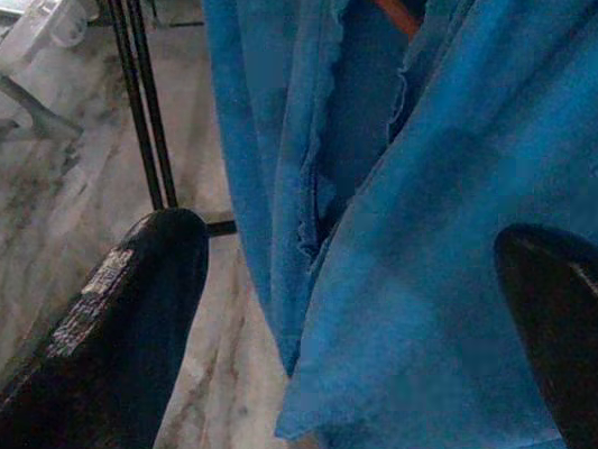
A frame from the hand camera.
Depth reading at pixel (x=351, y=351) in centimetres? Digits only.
16.0
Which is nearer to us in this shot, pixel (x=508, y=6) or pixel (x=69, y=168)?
pixel (x=508, y=6)
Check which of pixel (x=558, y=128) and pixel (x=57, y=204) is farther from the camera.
pixel (x=57, y=204)
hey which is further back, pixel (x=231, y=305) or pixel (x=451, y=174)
pixel (x=231, y=305)
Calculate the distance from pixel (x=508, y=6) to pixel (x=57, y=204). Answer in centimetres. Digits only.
93.4
